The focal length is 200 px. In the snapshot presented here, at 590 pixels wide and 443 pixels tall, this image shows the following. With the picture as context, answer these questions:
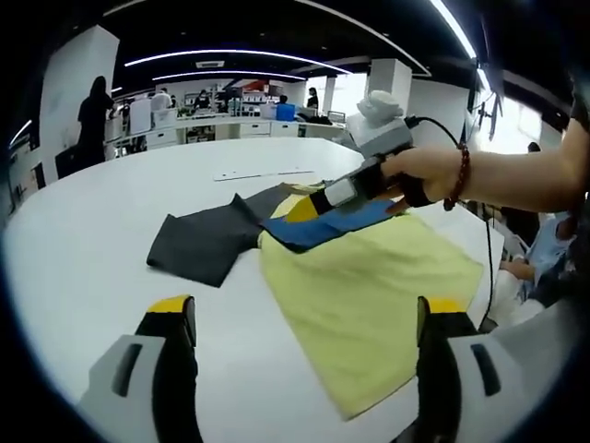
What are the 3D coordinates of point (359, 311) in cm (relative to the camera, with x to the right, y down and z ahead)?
(6.3, 10.6, 19.5)

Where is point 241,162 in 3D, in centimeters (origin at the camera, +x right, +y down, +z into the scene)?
(-20.3, -17.6, 59.3)

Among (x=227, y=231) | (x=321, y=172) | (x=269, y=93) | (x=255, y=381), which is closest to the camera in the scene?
(x=255, y=381)

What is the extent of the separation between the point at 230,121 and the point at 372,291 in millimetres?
2450

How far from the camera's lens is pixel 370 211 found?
393mm

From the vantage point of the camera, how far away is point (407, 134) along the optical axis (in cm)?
18.0

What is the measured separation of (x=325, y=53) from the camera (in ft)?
13.70

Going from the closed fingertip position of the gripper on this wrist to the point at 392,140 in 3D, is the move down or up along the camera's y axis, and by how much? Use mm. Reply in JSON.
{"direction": "up", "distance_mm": 134}

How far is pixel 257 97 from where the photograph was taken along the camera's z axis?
5.26 metres

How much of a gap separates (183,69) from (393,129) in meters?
7.20

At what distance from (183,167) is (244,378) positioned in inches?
24.11

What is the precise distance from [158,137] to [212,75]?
5.30 meters

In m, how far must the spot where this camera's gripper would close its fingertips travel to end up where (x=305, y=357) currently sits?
0.08

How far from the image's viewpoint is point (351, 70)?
15.894 ft

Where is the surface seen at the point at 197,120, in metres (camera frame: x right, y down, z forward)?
(-1.528, -1.393, 2.253)

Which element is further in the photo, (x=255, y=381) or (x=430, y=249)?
(x=430, y=249)

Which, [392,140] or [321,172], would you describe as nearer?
[392,140]

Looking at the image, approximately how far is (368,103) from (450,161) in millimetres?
109

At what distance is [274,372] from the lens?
129 millimetres

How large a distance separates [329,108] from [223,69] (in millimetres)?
3971

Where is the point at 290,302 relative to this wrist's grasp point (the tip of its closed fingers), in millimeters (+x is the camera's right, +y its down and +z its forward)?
(-12, 43, 75)

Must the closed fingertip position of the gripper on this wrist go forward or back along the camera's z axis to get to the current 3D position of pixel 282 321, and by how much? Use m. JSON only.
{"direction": "forward", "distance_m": 0.053}

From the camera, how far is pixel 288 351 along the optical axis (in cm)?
15.0

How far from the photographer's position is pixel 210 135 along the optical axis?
4102 mm

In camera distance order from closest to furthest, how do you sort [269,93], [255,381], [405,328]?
[255,381]
[405,328]
[269,93]

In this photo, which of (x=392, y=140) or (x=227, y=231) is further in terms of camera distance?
(x=227, y=231)

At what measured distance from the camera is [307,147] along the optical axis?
3.000 ft
